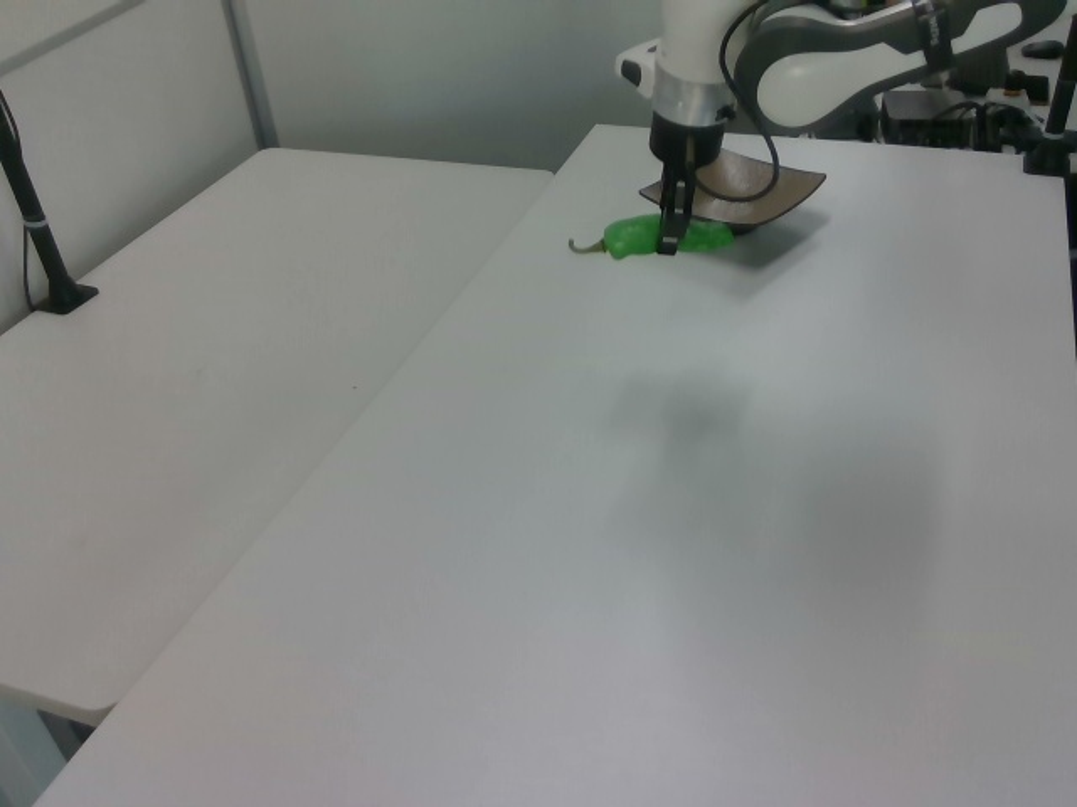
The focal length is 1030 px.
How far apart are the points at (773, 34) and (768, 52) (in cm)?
1.8
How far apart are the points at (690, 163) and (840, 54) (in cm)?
23.2
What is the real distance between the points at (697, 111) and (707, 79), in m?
0.035
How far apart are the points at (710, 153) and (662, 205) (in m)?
0.085
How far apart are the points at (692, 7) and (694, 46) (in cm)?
3.7
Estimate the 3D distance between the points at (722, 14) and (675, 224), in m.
0.234
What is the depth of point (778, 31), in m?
0.864
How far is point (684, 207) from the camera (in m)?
1.067
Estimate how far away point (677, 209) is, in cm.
106.8
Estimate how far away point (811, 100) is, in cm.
87.0
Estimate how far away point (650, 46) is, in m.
1.055
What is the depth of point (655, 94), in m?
1.019
